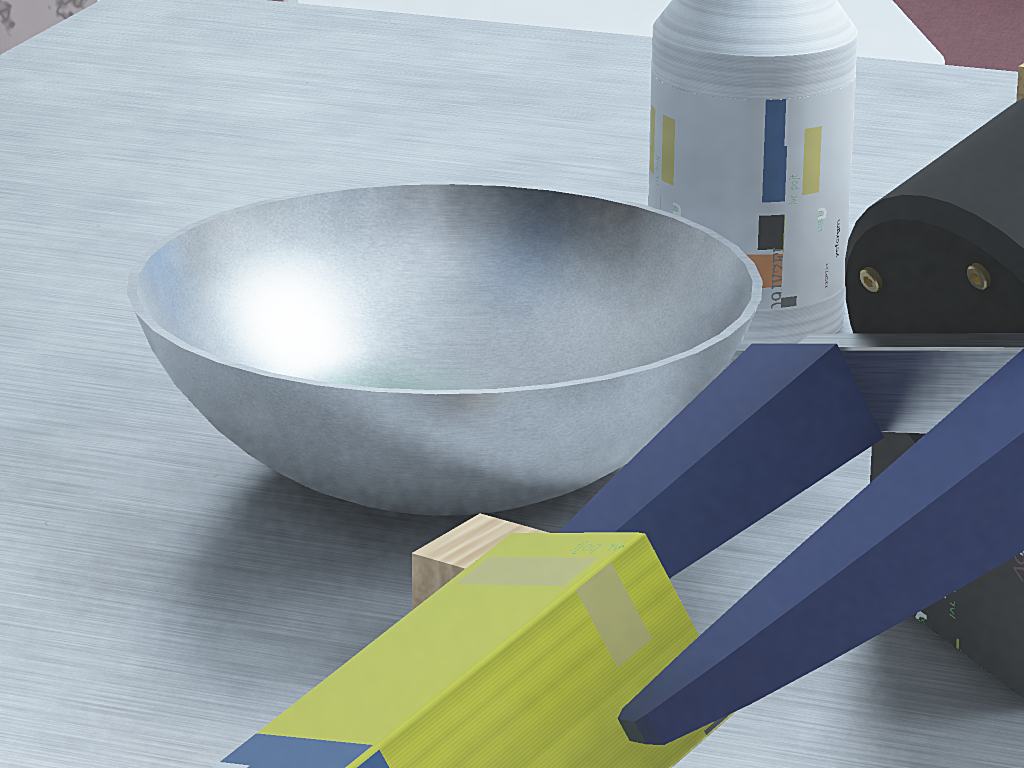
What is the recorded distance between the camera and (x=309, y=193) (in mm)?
1050

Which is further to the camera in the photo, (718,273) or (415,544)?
(718,273)

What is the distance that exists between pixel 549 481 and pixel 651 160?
19.7 centimetres

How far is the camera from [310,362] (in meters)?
1.032

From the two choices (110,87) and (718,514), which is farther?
(110,87)

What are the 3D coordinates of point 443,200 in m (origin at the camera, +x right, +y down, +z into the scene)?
(-0.022, -0.060, 1.060)

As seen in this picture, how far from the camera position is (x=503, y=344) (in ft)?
3.433

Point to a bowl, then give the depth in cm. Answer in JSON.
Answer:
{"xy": [443, 326], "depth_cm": 105.1}

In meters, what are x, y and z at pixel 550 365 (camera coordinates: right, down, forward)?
(0.012, -0.006, 1.037)

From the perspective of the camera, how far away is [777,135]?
105.8 centimetres

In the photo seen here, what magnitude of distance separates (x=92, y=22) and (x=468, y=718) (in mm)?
974

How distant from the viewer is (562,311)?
104.6 centimetres

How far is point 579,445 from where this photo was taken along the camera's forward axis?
35.93 inches

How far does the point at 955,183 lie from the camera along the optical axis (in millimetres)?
600

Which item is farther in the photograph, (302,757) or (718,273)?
(718,273)

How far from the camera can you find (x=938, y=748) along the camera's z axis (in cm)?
82.0

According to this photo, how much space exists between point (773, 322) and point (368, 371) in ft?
0.465

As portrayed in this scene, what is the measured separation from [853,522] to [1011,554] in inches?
1.08
